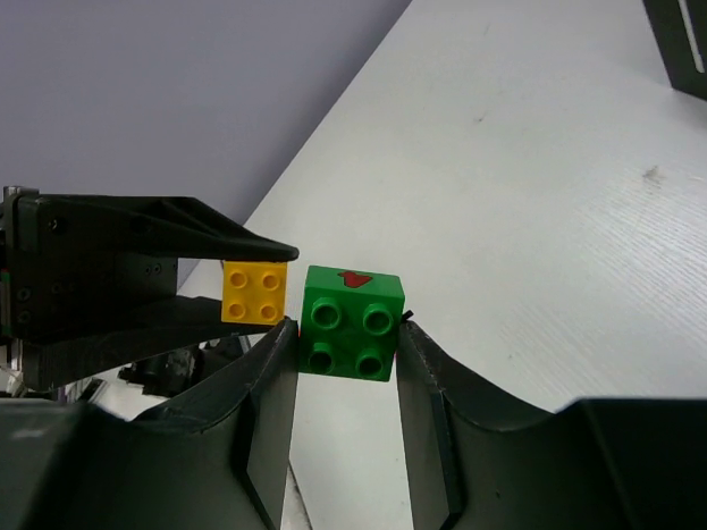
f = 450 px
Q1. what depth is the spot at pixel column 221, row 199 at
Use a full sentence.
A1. Seen from the camera, the spot at pixel column 221, row 199 lies at a depth of 780 millimeters.

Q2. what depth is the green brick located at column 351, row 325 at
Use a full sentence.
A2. Seen from the camera, the green brick located at column 351, row 325 lies at a depth of 139 millimeters.

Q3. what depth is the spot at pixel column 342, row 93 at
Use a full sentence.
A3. Seen from the camera, the spot at pixel column 342, row 93 lies at a depth of 765 millimeters.

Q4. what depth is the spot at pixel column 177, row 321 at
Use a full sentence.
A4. Seen from the camera, the spot at pixel column 177, row 321 lies at a depth of 224 millimeters.

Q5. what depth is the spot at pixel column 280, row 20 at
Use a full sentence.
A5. Seen from the camera, the spot at pixel column 280, row 20 lies at a depth of 660 millimeters.

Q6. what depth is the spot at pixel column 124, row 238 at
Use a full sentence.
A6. Seen from the camera, the spot at pixel column 124, row 238 lies at a depth of 197 millimeters.

